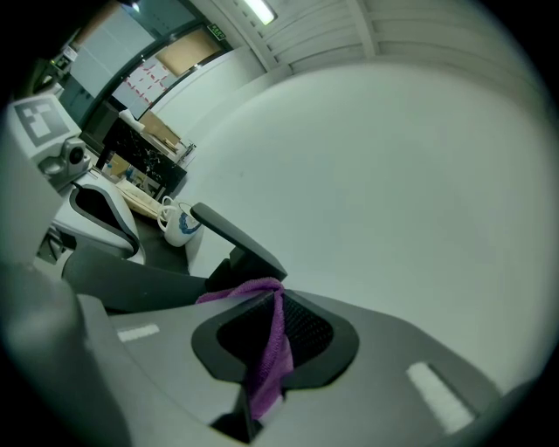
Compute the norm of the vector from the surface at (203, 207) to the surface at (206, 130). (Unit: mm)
1795 millimetres
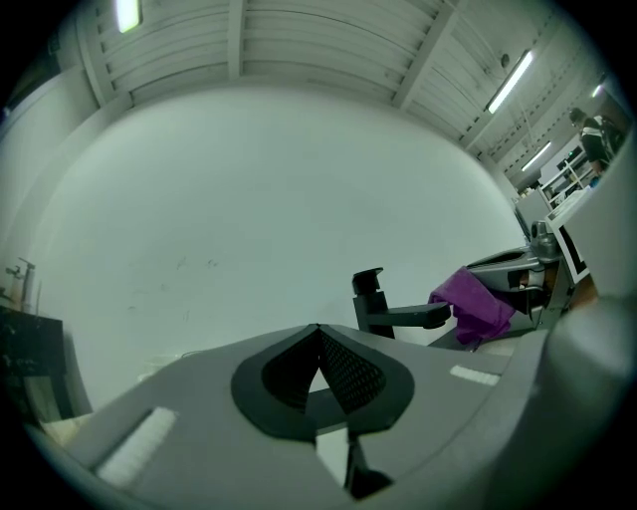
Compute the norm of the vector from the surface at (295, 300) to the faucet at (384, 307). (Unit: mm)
153 millimetres
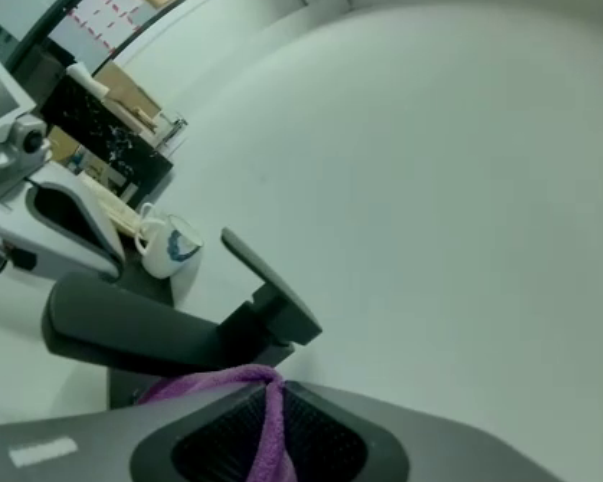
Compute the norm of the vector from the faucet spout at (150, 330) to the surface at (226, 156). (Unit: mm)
543 millimetres
